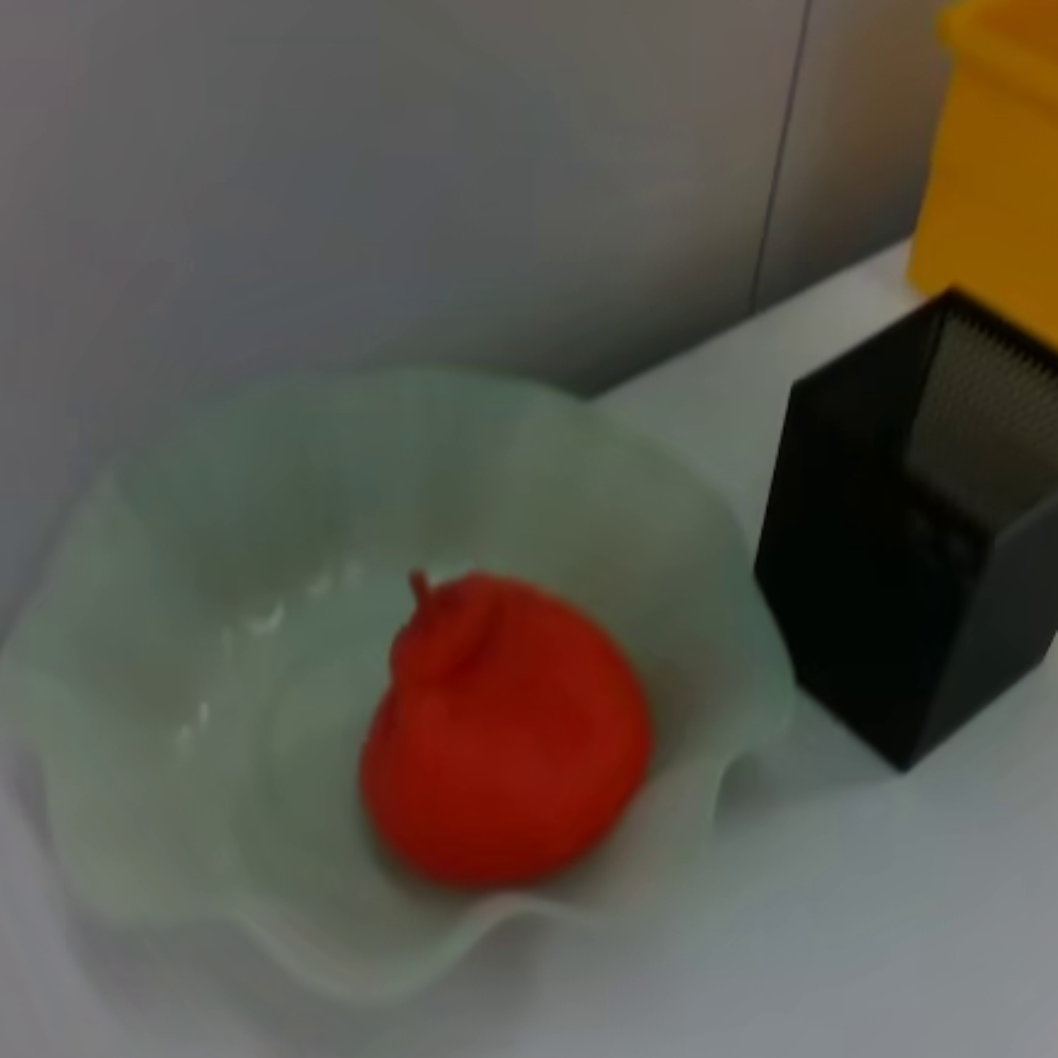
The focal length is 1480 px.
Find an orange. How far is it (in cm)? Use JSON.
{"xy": [499, 730], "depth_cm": 39.8}
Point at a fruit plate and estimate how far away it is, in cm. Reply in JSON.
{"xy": [171, 657], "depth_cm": 45.7}
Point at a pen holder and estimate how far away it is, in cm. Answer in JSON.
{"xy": [937, 524], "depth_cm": 38.7}
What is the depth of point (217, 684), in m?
0.468
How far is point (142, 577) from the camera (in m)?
0.448
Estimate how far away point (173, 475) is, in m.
0.457
